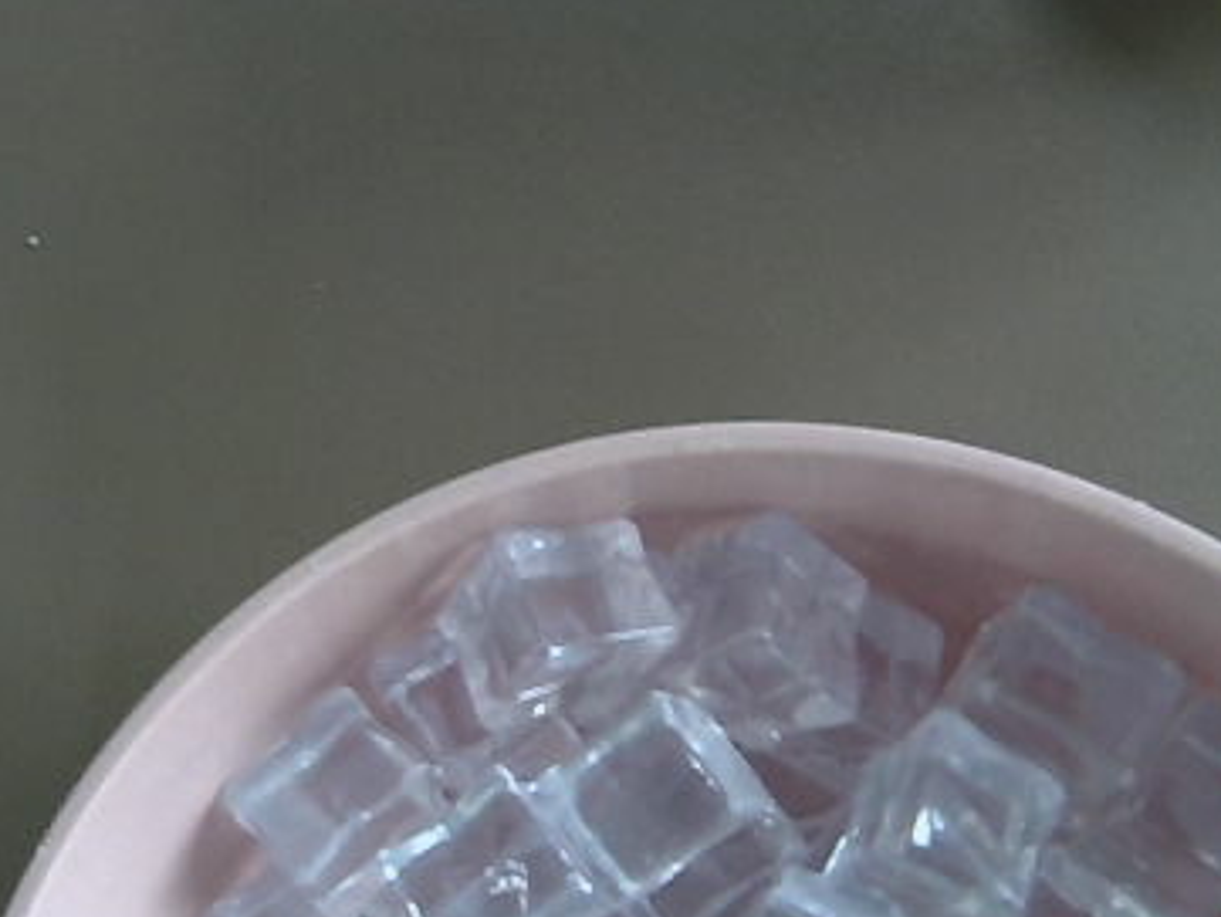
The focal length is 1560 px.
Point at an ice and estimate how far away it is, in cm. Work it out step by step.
Position in the image: (339, 790)
Endpoints: (272, 856), (394, 739)
Size in pixels = sqrt((394 - 272)^2 + (856 - 739)^2) = 169 px
True size ≈ 2.4 cm
Distance = focal length * true size / size in pixels = 1560 * 2.4 / 169 = 22.2 cm
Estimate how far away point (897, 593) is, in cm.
21.5
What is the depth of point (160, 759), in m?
0.199
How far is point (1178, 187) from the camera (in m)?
0.276
